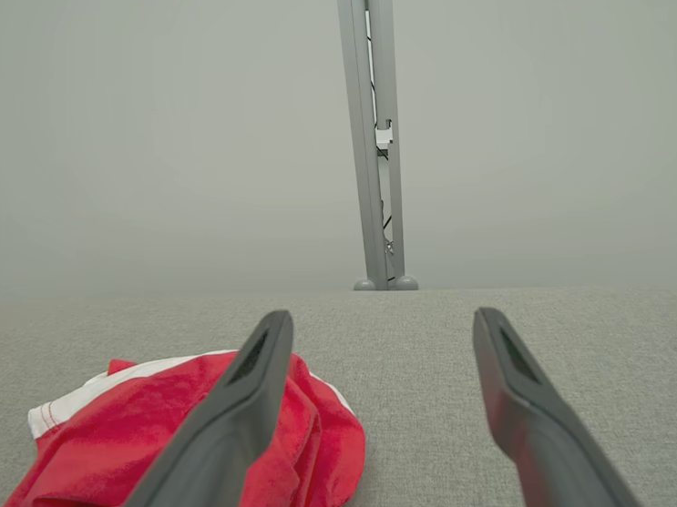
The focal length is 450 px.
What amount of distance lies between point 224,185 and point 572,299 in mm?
557

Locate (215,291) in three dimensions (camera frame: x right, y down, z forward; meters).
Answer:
(-0.223, 0.070, 0.838)

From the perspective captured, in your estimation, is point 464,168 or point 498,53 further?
point 464,168

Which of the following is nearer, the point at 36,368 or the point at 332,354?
the point at 332,354

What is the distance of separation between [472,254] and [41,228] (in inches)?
30.14

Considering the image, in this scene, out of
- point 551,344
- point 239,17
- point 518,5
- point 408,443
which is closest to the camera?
point 408,443

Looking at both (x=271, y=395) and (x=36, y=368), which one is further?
(x=36, y=368)

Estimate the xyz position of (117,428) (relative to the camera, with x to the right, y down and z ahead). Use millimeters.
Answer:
(-110, 87, 227)

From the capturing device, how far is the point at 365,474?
24.7cm

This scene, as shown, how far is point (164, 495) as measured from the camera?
2.39 inches

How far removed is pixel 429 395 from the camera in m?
0.300

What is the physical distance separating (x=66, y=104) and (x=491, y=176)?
0.675 m

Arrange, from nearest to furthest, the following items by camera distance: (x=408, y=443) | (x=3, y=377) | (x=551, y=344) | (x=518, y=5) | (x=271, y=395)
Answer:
(x=271, y=395) → (x=408, y=443) → (x=551, y=344) → (x=3, y=377) → (x=518, y=5)

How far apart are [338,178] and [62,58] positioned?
0.453 metres

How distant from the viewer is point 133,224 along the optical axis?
2.674 feet

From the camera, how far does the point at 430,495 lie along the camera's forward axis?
229 millimetres

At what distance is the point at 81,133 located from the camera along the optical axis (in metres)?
0.766

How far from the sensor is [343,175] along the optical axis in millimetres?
719

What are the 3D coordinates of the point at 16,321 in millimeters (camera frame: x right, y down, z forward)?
(-350, 75, 510)

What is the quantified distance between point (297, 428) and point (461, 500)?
0.102 m

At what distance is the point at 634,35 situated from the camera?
0.576m

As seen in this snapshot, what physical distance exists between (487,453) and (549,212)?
0.534m

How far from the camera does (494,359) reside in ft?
0.279
